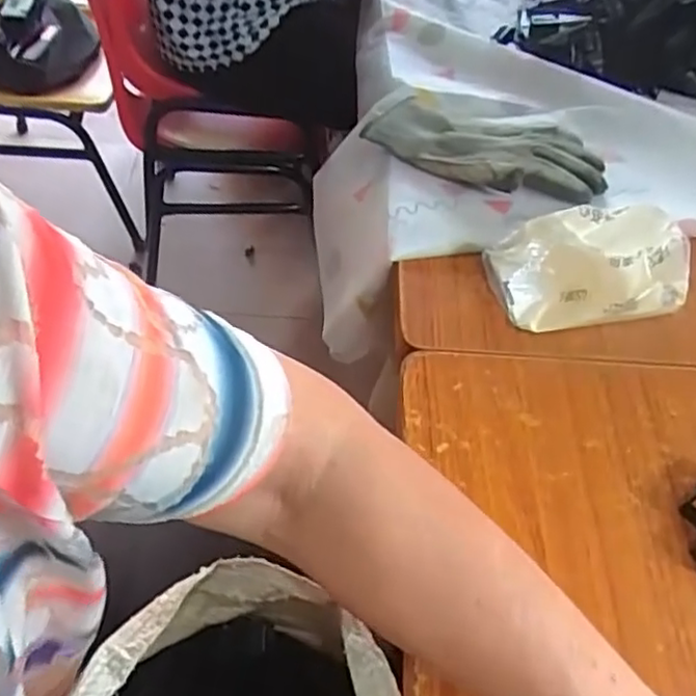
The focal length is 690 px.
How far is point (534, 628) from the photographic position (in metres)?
0.299

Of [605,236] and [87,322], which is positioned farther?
[605,236]

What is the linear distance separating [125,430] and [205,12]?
2.750 feet

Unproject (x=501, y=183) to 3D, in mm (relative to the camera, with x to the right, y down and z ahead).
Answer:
(137, -147, 616)

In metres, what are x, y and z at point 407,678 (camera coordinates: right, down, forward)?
(0.033, 0.182, 0.381)

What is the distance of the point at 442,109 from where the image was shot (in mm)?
707

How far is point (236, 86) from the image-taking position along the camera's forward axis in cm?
98.9

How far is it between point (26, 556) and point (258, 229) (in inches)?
40.72

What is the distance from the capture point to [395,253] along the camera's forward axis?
0.586m

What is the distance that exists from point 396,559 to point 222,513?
0.258 ft

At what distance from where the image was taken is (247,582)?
381mm

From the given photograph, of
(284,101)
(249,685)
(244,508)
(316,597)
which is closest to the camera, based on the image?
(244,508)

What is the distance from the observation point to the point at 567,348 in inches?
20.94

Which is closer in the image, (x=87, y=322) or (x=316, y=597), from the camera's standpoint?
(x=87, y=322)

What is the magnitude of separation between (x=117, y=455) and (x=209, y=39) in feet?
2.763

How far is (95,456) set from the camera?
0.763 ft

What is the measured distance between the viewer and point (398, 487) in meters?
0.301

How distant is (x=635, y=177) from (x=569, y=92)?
5.33 inches

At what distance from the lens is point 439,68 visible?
0.773 metres

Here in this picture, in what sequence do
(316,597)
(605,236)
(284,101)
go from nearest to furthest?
(316,597) → (605,236) → (284,101)

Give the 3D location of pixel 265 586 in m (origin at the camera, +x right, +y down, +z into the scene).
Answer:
(-0.045, 0.131, 0.380)

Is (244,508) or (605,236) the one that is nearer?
(244,508)

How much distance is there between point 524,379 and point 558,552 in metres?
0.130
